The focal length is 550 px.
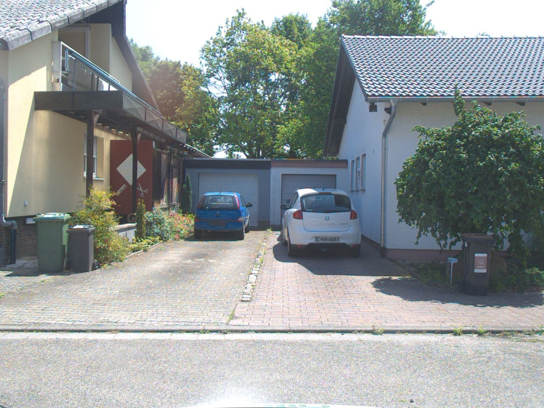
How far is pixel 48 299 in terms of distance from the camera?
782cm

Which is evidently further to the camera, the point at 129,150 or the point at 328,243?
the point at 129,150

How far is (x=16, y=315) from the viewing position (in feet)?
22.3

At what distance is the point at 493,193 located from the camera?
883 cm

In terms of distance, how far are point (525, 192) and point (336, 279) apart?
11.4ft

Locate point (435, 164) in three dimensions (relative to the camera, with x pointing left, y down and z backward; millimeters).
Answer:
(-2772, -648, -9401)

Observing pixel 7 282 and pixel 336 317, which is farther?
pixel 7 282

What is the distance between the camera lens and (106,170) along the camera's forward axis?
55.3ft

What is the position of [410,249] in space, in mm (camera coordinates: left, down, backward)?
(-3284, 1021, -13087)

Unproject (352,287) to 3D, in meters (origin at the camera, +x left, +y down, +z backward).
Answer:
(-1.37, 1.35, -9.39)

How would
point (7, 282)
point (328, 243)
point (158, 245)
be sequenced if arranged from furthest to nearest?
point (158, 245)
point (328, 243)
point (7, 282)

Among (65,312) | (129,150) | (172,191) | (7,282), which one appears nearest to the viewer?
(65,312)

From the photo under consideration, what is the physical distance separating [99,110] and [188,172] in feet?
33.8

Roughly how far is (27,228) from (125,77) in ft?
26.9

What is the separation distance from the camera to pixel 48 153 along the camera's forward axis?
1259 centimetres

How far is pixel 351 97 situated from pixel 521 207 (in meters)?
12.4

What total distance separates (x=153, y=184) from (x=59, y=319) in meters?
10.9

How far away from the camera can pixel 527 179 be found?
8.86 metres

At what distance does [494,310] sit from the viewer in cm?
773

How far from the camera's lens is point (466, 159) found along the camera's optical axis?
915cm

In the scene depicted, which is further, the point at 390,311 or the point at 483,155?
the point at 483,155

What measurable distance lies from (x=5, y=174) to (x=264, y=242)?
772cm

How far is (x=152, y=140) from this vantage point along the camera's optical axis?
56.6 feet
